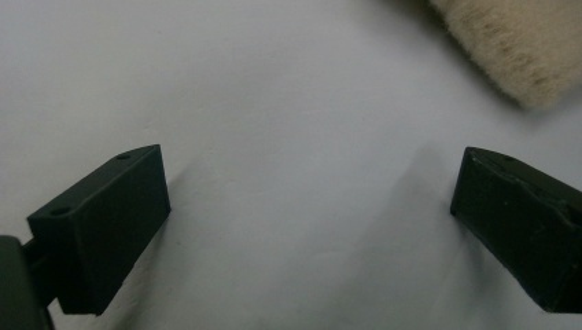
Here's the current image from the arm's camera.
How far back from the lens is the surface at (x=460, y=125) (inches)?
That's 4.4 in.
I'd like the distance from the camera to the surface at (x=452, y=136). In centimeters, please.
10.9 cm.
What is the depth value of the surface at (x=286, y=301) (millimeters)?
It's 84 mm away.
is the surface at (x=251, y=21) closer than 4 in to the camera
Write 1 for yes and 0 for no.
0
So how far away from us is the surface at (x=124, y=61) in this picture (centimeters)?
The camera is 11.9 cm from the surface at (x=124, y=61).
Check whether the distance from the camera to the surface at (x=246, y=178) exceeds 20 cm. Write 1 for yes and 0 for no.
0
